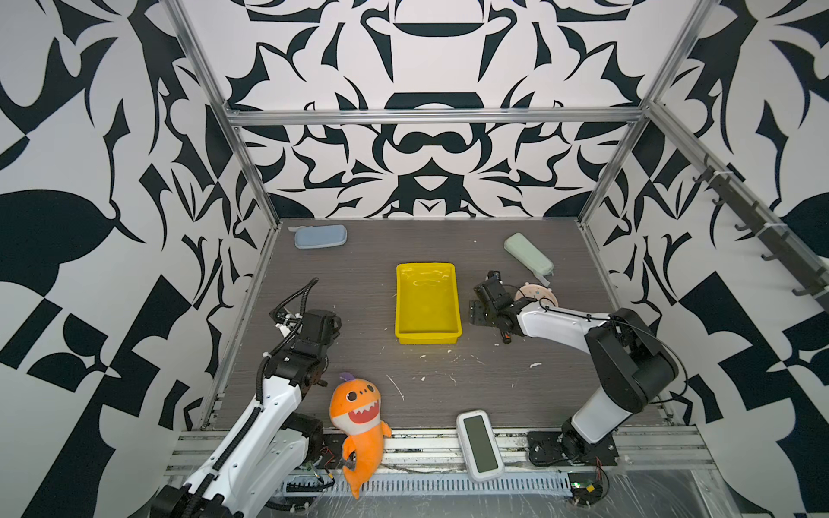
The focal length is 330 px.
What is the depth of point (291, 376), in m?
0.554
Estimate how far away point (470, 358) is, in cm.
89.9
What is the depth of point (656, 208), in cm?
91.7
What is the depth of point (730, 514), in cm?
69.0
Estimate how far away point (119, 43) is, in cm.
62.7
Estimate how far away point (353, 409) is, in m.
0.729
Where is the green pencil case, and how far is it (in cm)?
(536, 262), 108.5 cm
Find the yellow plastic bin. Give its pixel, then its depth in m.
(427, 310), 1.004 m
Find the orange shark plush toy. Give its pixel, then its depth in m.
(355, 406), 0.735 m
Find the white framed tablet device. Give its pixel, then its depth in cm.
(481, 450), 71.4 cm
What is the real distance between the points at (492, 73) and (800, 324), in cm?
82.6
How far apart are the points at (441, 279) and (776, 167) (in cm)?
78.0
